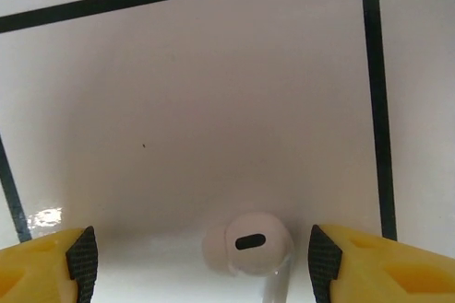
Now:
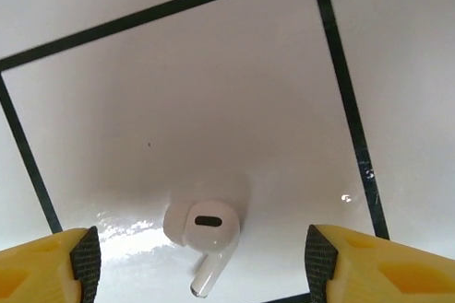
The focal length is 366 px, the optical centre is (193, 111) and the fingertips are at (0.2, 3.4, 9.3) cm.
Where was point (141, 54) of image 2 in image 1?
[146, 38]
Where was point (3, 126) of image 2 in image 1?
out of view
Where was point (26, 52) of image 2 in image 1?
[5, 19]
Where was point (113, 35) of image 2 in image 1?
[116, 11]
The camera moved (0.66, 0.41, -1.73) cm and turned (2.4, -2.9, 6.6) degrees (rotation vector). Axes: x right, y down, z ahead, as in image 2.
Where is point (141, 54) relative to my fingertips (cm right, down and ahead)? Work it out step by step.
In image 1: (146, 38)
Lens distortion: small
With the camera's turn undone = (146, 38) rotated by (-2.4, 2.9, -6.6) degrees = (158, 59)
Disparity in x = 158 - 141 = 17 px
Pixels from centre = 158 - 193 = -35 px
Depth = (focal length * move right - pixels from centre * move ahead) / disparity = (366 * 0.66 - (-35) * (-1.73)) / 17 = (241.56 - 60.55) / 17 = 181.01 / 17 = 10.6 cm
Right of the camera = (x - centre x) * depth / focal length = (141 - 193) * 10.6 / 366 = -1.5 cm
Down from the camera = (y - centre y) * depth / focal length = (54 - 111) * 10.6 / 366 = -1.7 cm
Offset = (right, down, depth) - fingertips = (-1.5, -1.7, 10.6) - (0.2, 3.4, 9.3) = (-1.7, -5.1, 1.3) cm
Between the fingers? no
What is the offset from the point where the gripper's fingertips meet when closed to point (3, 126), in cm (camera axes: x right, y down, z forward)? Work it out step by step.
In image 1: out of view, so can't triangulate
Depth by eye ~ 11.5 cm
Right of the camera = (x - centre x) * depth / focal length = (3 - 193) * 11.5 / 366 = -6.0 cm
Down from the camera = (y - centre y) * depth / focal length = (126 - 111) * 11.5 / 366 = 0.5 cm
Offset = (right, down, depth) - fingertips = (-6.0, 0.5, 11.5) - (0.2, 3.4, 9.3) = (-6.2, -2.9, 2.2) cm
Between the fingers? no
